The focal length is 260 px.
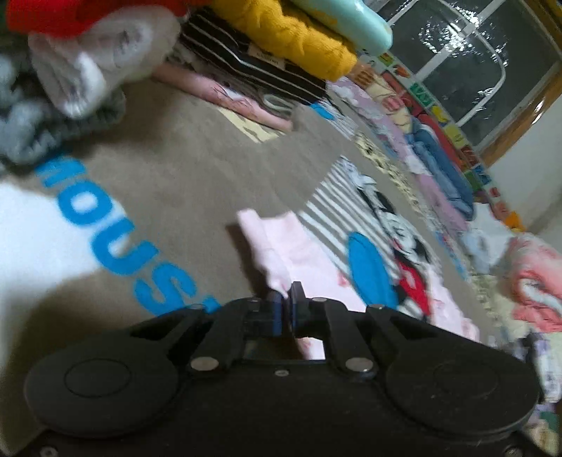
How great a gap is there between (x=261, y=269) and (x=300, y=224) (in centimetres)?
6.1

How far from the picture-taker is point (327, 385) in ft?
0.176

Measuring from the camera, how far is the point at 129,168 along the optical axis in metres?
0.138

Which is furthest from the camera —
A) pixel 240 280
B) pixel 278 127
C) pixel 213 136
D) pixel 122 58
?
pixel 278 127

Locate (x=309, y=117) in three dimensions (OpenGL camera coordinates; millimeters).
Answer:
(53, 216, -483)

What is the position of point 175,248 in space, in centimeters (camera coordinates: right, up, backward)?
(-5.6, -1.1, -13.0)

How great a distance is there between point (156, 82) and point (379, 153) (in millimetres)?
713

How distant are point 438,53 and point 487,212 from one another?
105.4 centimetres

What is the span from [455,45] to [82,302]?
1.947 m

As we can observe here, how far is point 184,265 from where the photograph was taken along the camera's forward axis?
12.8cm

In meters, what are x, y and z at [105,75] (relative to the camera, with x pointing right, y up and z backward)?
(-0.081, 0.069, -0.084)

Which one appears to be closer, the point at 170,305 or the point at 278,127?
the point at 170,305

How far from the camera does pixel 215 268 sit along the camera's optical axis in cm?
14.0

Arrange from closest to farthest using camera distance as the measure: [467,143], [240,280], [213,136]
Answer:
[240,280] → [213,136] → [467,143]

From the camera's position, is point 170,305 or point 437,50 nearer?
point 170,305

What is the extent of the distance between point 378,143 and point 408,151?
300 mm

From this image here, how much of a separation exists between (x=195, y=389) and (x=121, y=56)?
132mm

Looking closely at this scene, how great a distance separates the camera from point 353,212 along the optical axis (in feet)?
1.045

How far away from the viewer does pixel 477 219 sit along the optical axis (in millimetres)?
1197

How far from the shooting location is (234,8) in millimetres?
179

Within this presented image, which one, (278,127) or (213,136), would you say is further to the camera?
(278,127)

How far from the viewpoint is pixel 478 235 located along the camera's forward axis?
1.116 metres

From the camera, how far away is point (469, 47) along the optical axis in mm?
1043
